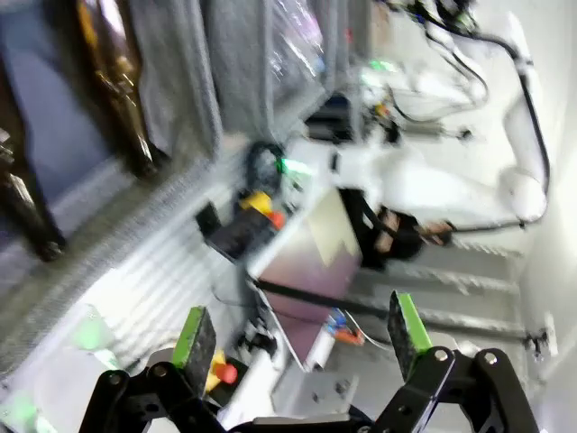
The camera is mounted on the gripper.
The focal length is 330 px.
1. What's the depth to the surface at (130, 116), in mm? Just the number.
232
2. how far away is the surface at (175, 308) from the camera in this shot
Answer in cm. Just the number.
58.9
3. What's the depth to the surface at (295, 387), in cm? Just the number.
98.4
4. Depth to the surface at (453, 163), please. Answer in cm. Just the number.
325.5
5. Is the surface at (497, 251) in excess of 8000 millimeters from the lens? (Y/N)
N
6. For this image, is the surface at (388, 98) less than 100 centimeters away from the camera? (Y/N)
N
